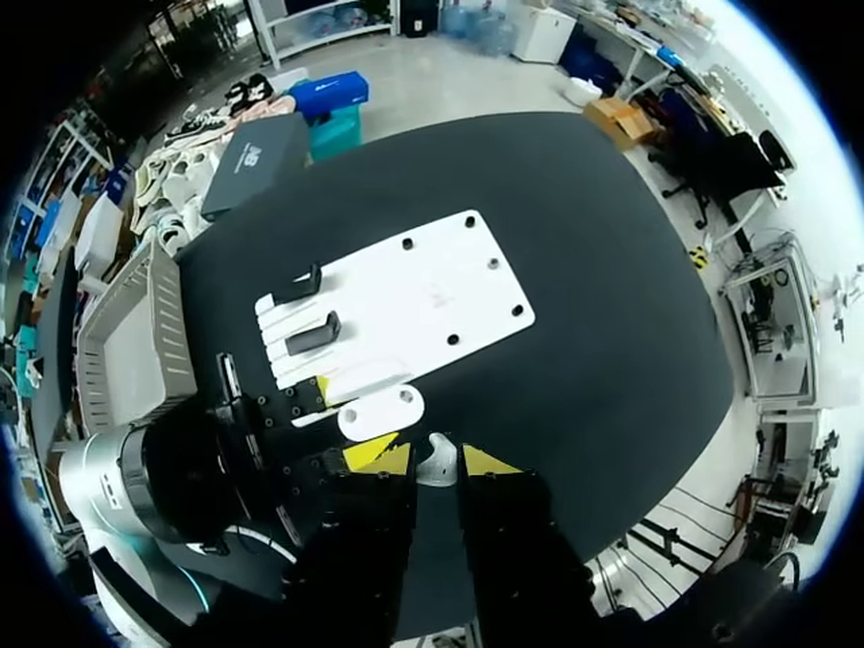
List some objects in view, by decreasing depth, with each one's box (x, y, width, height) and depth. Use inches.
- blue box: [310, 105, 52, 57], 34.6 in
- white board with holes: [255, 211, 280, 193], 12.0 in
- black plastic bracket: [271, 262, 52, 43], 11.1 in
- black plastic bracket: [286, 310, 56, 46], 10.7 in

